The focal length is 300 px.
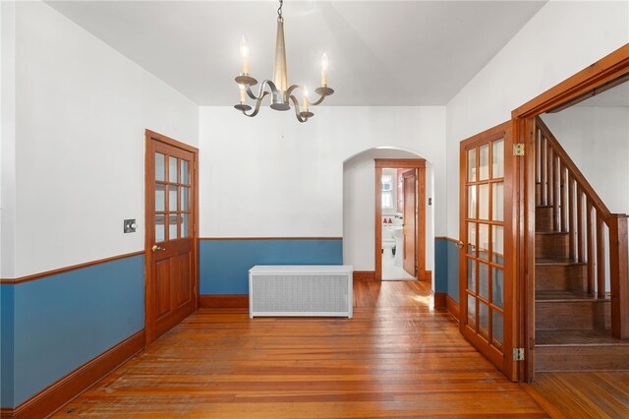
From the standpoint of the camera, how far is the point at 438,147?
3855 millimetres

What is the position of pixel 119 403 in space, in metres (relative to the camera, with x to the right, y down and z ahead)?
(-1.31, 1.31, 2.01)

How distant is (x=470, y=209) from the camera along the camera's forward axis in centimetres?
288

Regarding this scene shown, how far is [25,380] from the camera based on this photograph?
1.76m

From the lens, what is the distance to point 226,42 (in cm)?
233

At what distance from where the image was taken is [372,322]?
3.36m

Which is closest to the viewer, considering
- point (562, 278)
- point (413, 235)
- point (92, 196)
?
point (92, 196)

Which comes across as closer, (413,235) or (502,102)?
(502,102)

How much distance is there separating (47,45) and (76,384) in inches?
89.4

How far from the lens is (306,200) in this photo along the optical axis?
384 cm

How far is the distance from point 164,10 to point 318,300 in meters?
3.02

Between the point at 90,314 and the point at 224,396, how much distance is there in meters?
1.16

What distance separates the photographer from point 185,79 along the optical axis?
9.90 feet

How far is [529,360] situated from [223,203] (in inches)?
134

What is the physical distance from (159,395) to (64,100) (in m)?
2.13

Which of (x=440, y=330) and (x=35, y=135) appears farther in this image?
(x=440, y=330)

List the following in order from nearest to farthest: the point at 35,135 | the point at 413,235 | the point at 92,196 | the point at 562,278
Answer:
1. the point at 35,135
2. the point at 92,196
3. the point at 562,278
4. the point at 413,235

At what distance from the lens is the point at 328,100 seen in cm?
358

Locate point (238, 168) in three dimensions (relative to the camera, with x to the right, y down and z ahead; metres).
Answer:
(-0.98, -0.52, 3.83)

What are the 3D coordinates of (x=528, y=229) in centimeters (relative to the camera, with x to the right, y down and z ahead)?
(156, 15, 218)

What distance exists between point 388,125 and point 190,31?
2503mm

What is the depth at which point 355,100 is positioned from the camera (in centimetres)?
359

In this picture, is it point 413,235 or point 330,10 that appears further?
point 413,235
